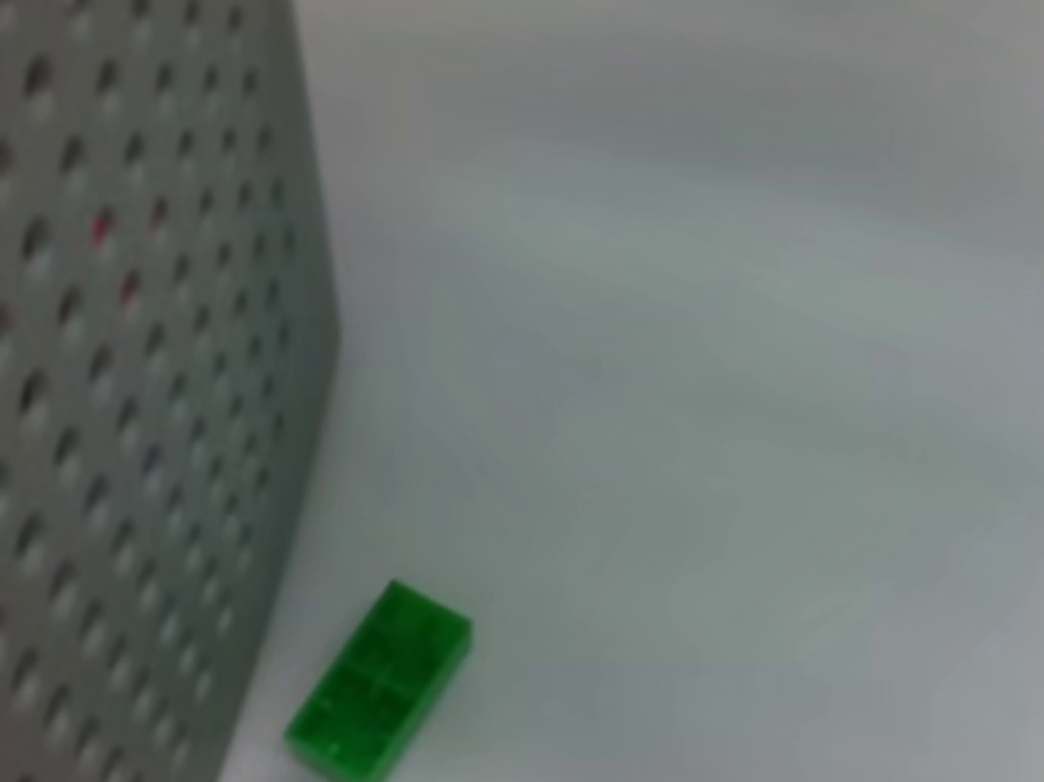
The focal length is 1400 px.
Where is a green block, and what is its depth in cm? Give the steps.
Location: (375, 681)
Opposite edges: (322, 774), (436, 602)
Size in the image = √((436 - 322)² + (774 - 602)²) = 206 px
Actual size ≈ 3.3 cm
Depth = focal length × actual size / size in the image = 1400 × 3.3 / 206 = 22.4 cm
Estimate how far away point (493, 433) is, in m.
0.257
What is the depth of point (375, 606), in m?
0.228
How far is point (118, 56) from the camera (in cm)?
13.8
